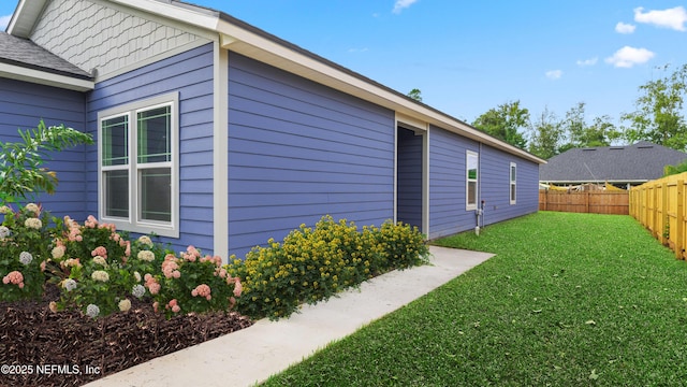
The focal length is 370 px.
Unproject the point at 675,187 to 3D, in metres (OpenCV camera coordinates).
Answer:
(6.10, -0.11, 6.80)

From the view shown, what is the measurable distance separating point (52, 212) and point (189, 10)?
3.57m

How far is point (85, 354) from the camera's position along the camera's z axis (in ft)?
7.80

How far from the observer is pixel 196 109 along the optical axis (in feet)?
13.3

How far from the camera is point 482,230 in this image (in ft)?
33.7

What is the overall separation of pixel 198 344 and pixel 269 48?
9.85ft

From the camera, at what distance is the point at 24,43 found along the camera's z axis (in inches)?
257

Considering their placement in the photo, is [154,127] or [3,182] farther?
[154,127]

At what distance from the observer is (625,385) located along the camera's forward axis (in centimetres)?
226

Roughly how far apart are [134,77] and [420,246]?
4702 mm

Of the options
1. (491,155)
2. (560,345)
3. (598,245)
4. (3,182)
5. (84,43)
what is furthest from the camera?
(491,155)

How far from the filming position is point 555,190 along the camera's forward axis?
21938 mm

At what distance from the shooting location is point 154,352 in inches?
100

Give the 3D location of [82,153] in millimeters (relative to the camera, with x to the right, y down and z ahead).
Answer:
(-3892, -599, 5512)

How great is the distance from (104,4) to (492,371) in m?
6.38

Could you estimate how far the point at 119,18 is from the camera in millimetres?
4992

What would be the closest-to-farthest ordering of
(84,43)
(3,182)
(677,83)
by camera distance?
1. (3,182)
2. (84,43)
3. (677,83)

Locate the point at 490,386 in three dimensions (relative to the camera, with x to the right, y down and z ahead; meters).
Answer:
(0.89, 1.17, 2.24)

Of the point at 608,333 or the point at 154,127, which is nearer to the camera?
the point at 608,333

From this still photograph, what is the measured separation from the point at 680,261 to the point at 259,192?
22.0 ft

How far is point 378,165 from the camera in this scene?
671cm

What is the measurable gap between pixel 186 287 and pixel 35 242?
1457 mm

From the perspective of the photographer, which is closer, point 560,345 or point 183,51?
point 560,345
